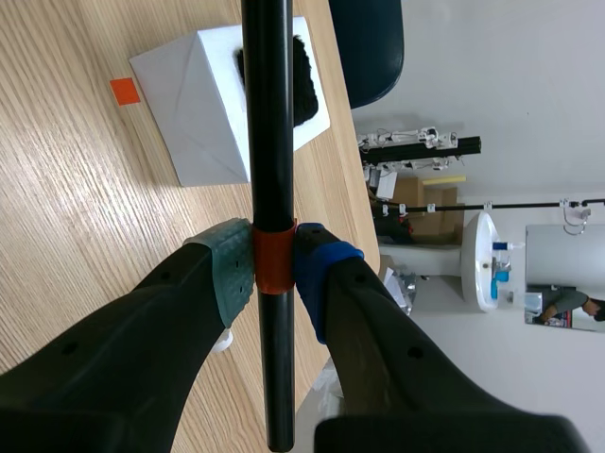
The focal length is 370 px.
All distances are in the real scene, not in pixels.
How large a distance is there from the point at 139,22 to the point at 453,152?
1.702 m

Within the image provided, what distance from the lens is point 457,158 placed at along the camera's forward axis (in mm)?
2018

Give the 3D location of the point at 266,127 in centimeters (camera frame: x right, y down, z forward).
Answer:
(-1.2, -2.8, 10.7)

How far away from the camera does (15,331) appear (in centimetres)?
22.3

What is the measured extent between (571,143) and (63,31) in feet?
6.999

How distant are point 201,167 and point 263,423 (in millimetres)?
309

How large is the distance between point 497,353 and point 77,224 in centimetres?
246.6

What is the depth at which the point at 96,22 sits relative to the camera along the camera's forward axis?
0.265 metres

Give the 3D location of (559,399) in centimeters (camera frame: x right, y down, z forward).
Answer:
(137.7, 96.5, 200.3)

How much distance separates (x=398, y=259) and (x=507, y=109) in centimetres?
109.9

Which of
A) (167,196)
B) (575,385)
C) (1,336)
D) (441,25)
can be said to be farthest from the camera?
(575,385)

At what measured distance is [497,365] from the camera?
2.186 meters

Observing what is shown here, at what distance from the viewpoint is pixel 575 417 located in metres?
1.949

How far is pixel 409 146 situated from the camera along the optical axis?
1.943m

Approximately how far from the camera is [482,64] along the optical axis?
1.461 meters

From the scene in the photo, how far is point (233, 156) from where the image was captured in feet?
0.919

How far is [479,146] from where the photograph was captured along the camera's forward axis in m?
1.697

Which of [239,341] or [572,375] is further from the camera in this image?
[572,375]

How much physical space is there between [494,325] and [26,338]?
247.0cm

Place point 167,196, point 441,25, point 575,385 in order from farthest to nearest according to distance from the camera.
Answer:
point 575,385
point 441,25
point 167,196

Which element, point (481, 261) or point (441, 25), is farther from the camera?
point (481, 261)

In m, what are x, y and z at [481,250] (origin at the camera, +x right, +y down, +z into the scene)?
(0.995, 0.150, 2.116)

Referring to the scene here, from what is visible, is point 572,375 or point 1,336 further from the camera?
point 572,375
